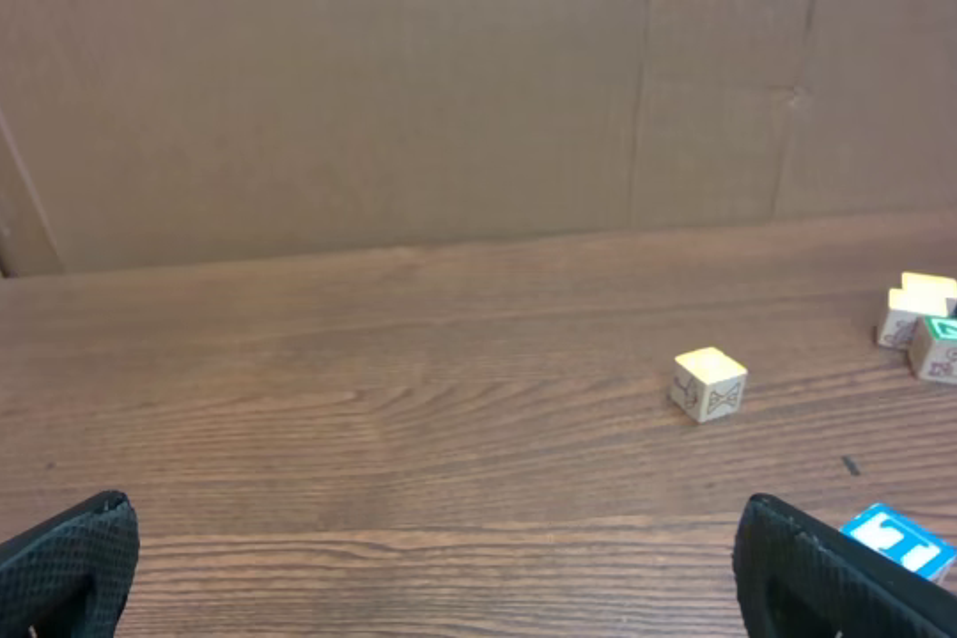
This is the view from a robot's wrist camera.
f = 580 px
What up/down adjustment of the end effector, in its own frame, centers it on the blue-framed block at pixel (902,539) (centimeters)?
down: 10.7
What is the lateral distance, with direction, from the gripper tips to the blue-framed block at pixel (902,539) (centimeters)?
right: 19.1
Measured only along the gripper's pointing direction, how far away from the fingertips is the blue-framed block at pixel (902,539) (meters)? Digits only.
0.096
